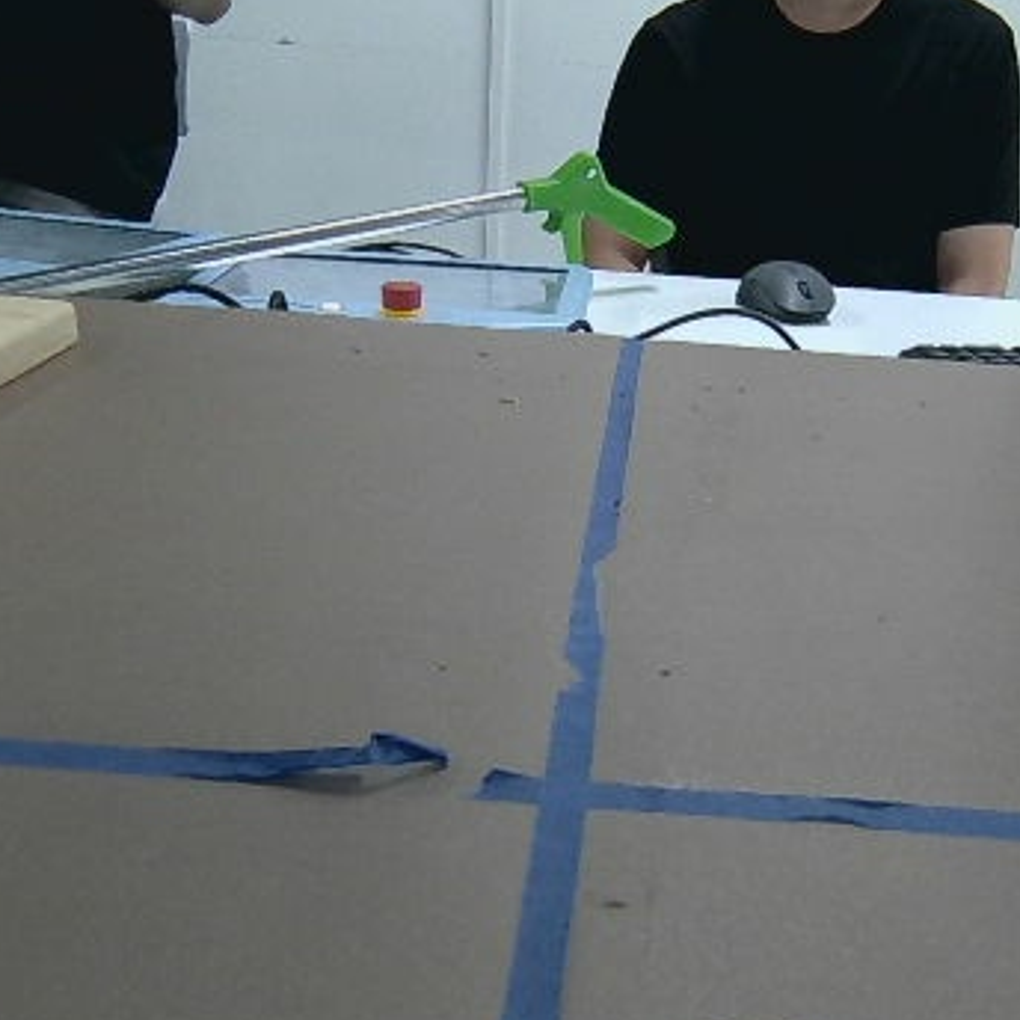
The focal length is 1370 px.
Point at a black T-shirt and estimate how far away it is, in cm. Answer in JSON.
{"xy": [825, 146], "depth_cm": 152.4}
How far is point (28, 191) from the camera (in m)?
1.477
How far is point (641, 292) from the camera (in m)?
1.250
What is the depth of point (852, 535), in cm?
44.0
